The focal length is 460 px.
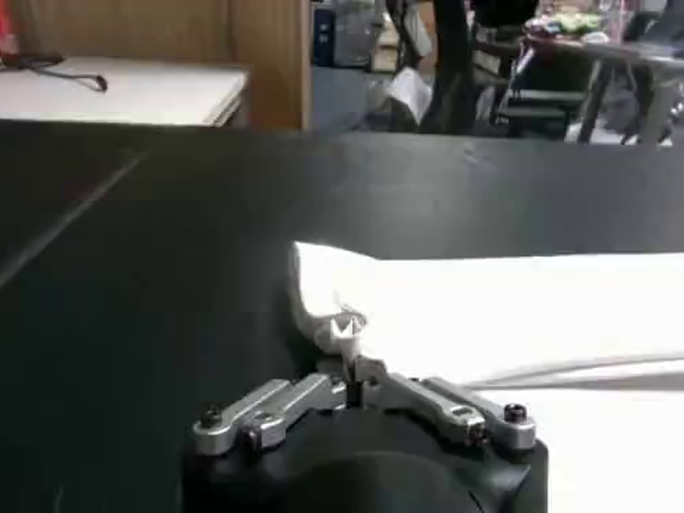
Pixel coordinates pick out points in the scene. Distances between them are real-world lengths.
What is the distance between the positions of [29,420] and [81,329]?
0.058 metres

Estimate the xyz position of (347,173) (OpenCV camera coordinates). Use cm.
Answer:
(0.5, -7.8, 43.4)

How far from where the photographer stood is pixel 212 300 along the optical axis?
26.5 cm

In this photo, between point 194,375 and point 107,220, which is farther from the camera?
point 107,220

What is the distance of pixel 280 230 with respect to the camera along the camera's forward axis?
340 millimetres

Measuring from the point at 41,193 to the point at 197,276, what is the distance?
0.196 m

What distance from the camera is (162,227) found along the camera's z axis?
1.089ft

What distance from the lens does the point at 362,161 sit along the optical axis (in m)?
0.464

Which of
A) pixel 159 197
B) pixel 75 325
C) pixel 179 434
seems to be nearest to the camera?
pixel 179 434

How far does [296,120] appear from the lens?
3.627ft

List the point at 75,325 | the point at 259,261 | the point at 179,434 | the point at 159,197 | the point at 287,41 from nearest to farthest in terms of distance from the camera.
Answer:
the point at 179,434 → the point at 75,325 → the point at 259,261 → the point at 159,197 → the point at 287,41

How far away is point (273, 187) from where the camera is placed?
1.310ft

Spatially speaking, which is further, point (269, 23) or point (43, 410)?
point (269, 23)

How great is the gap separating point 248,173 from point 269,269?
15.9 centimetres

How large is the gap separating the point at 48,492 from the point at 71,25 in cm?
139.7

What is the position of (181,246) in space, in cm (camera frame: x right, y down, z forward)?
(-11.0, -0.7, 31.3)

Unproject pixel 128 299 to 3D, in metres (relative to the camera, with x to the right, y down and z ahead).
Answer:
(-0.124, 0.025, 0.262)

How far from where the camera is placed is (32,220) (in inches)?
13.21

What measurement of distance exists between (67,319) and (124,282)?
40 millimetres

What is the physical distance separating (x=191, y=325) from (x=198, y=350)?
2.1 centimetres

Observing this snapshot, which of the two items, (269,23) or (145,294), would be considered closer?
(145,294)

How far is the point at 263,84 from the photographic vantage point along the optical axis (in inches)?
44.12

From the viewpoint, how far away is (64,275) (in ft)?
0.916
